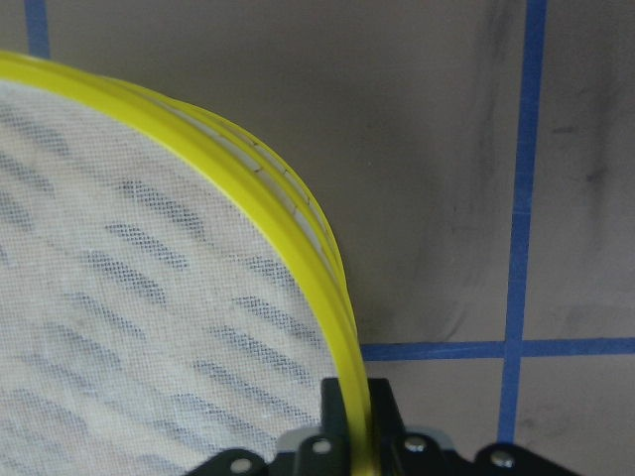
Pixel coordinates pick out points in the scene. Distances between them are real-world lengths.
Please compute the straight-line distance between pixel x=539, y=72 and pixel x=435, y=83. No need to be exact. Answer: Somewhere around 5 cm.
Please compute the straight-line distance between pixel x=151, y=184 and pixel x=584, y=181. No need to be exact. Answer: Somewhere around 21 cm.
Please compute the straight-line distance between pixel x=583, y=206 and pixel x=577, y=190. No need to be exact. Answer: Somewhere around 1 cm.
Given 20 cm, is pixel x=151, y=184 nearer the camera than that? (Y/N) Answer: Y
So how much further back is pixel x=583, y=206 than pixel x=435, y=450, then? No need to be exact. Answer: It's 13 cm deeper.
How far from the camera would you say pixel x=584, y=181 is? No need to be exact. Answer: It's 24 cm away.
